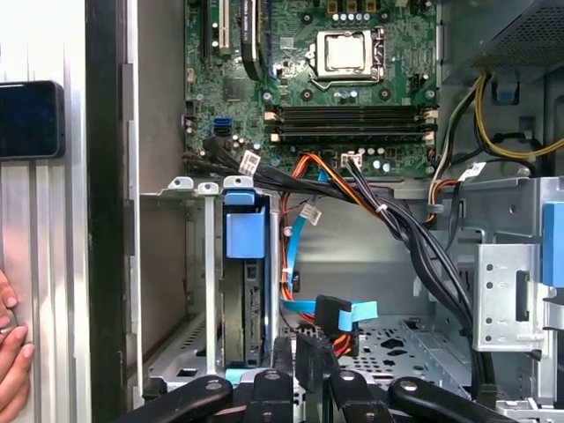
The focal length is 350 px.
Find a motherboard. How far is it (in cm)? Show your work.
Location: (330, 78)
Edges: (186, 89), (435, 89)
Size in the image = 435 - 186 = 249 px
Real size ≈ 24.4 cm
Distance from the camera = focal length * real size / size in the image = 350 * 24.4 / 249 = 34.3 cm
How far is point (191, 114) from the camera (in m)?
0.337
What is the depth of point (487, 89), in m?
0.341
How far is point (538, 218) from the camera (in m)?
0.194
